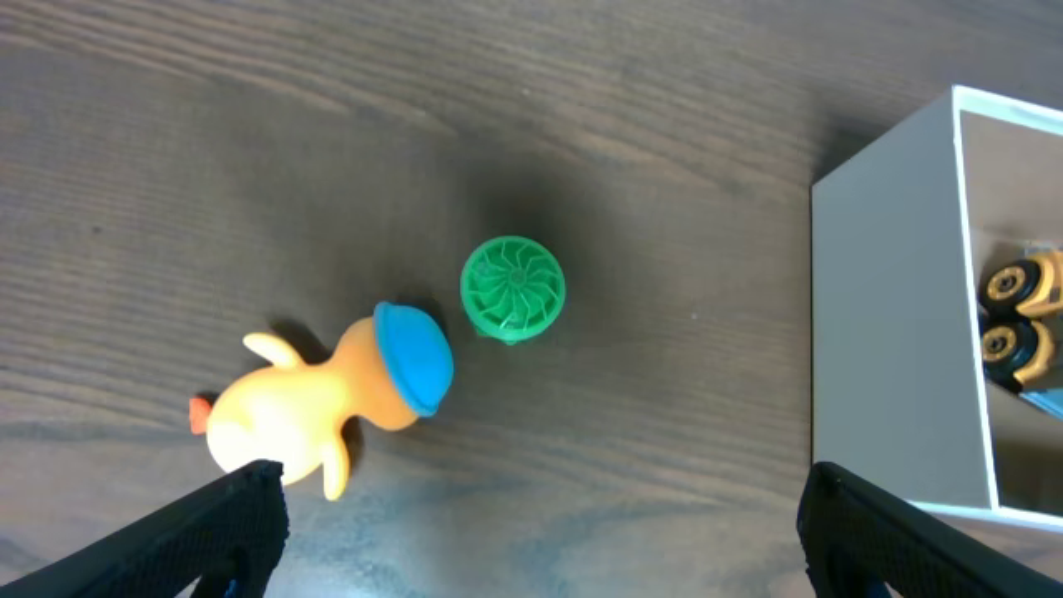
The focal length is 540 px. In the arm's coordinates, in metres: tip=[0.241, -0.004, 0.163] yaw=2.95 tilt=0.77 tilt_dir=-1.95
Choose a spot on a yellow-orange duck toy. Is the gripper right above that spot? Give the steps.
Yellow-orange duck toy: at (278, 414)
Spot straight below the gripper: (466, 475)
Error right in the image ~ -0.078 m
Error up in the image ~ 0.023 m
Image right, in the arm's axes = (cos(yaw), sin(yaw)) = (cos(2.95), sin(2.95)) = (-0.982, 0.190)
Image up, in the arm's axes = (-sin(yaw), cos(yaw)) = (-0.190, -0.982)
Move = error right * image right + error up * image up = -0.078 * (-0.982, 0.190) + 0.023 * (-0.190, -0.982) = (0.072, -0.037) m
New position = tip + move = (0.241, -0.004) + (0.072, -0.037) = (0.313, -0.041) m
Distance to move = sqrt(0.072**2 + (-0.037)**2) = 0.081 m
Lined up (within 0.02 m)? 0.081 >= 0.02, so no
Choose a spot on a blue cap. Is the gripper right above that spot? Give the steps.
Blue cap: at (411, 341)
Spot straight below the gripper: (466, 475)
Error right in the image ~ -0.028 m
Error up in the image ~ 0.056 m
Image right, in the arm's axes = (cos(yaw), sin(yaw)) = (cos(2.95), sin(2.95)) = (-0.982, 0.190)
Image up, in the arm's axes = (-sin(yaw), cos(yaw)) = (-0.190, -0.982)
Move = error right * image right + error up * image up = -0.028 * (-0.982, 0.190) + 0.056 * (-0.190, -0.982) = (0.017, -0.060) m
New position = tip + move = (0.241, -0.004) + (0.017, -0.060) = (0.258, -0.064) m
Distance to move = sqrt(0.017**2 + (-0.060)**2) = 0.062 m
Lined up (within 0.02 m)? 0.062 >= 0.02, so no
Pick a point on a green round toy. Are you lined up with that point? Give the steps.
Green round toy: at (510, 274)
Spot straight below the gripper: (466, 475)
Error right in the image ~ 0.015 m
Error up in the image ~ 0.094 m
Image right, in the arm's axes = (cos(yaw), sin(yaw)) = (cos(2.95), sin(2.95)) = (-0.982, 0.190)
Image up, in the arm's axes = (-sin(yaw), cos(yaw)) = (-0.190, -0.982)
Move = error right * image right + error up * image up = 0.015 * (-0.982, 0.190) + 0.094 * (-0.190, -0.982) = (-0.033, -0.089) m
New position = tip + move = (0.241, -0.004) + (-0.033, -0.089) = (0.208, -0.093) m
Distance to move = sqrt((-0.033)**2 + (-0.089)**2) = 0.095 m
Lined up (within 0.02 m)? 0.095 >= 0.02, so no
